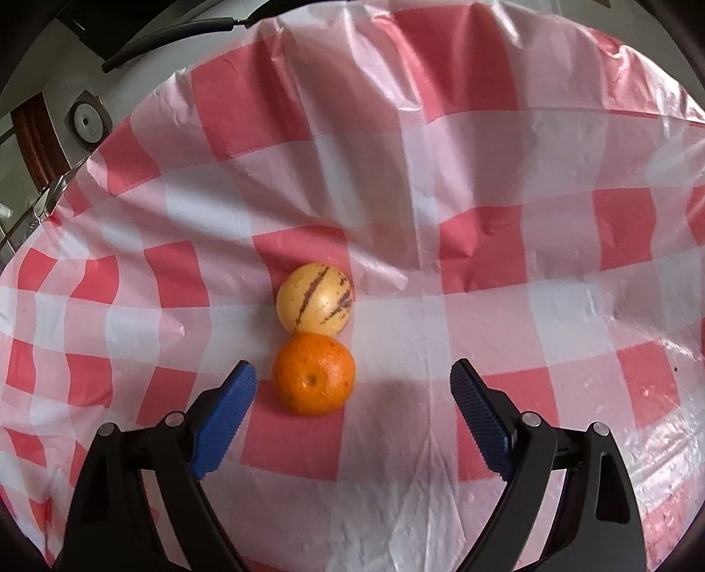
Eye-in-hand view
How far does the camera sit from the surface at (478, 497)?
85 mm

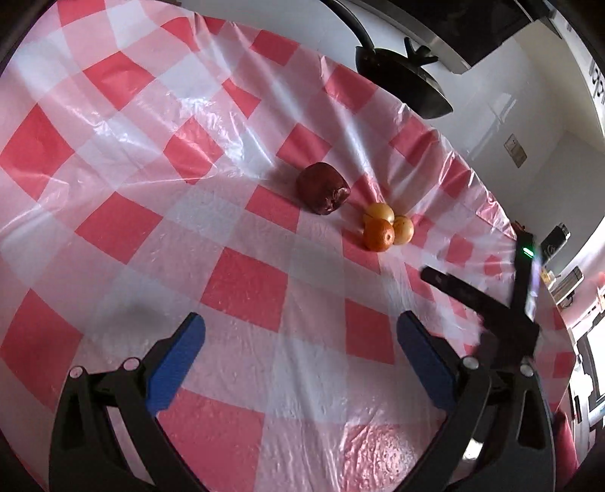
How far does the camera sit from the surface at (179, 131)?
172 mm

